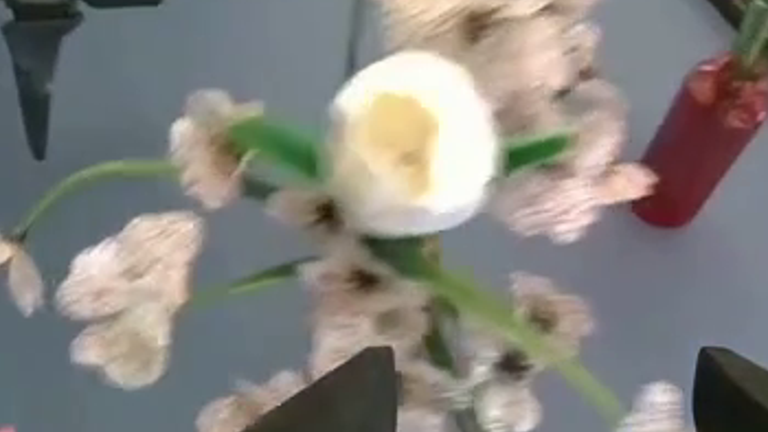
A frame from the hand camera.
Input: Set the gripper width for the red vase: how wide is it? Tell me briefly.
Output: My estimate is 48 millimetres.
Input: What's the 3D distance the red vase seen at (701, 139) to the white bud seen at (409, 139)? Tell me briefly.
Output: Roughly 323 millimetres in a straight line.
